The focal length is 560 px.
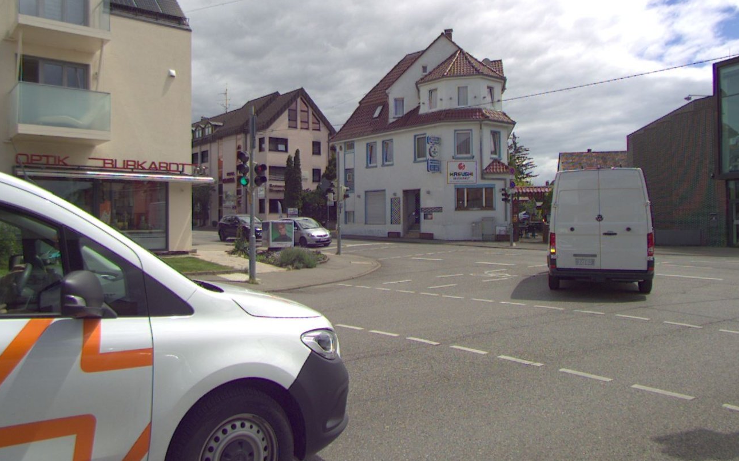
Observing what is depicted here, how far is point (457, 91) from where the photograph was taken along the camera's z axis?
3696 centimetres

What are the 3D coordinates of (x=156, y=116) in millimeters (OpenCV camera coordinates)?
(-6933, -3587, 17619)

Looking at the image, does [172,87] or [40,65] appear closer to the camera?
[40,65]

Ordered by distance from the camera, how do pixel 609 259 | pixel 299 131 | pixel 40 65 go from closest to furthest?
pixel 609 259
pixel 40 65
pixel 299 131

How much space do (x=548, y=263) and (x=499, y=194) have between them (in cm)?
2488

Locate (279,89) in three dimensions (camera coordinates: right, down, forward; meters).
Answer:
(-9.84, -14.82, 60.43)

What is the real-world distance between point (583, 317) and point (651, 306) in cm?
184

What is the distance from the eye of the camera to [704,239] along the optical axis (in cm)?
3401

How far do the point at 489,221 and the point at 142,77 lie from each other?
24059 millimetres

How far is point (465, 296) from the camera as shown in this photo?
37.2 ft

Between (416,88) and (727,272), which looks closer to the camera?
(727,272)

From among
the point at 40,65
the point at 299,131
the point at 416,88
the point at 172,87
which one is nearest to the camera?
the point at 40,65

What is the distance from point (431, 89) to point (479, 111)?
379cm

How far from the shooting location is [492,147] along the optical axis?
37.6m

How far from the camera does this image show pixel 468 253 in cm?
2151

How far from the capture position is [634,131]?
4364 cm

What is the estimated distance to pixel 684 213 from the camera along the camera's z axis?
35.2m

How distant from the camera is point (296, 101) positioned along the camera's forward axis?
5802 cm

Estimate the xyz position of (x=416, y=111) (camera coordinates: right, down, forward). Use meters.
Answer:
(3.11, -7.77, 38.35)

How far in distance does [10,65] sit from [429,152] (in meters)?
25.7

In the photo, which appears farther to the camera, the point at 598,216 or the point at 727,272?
the point at 727,272

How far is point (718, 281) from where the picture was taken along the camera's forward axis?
44.7 feet

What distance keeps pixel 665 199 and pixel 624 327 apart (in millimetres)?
33660
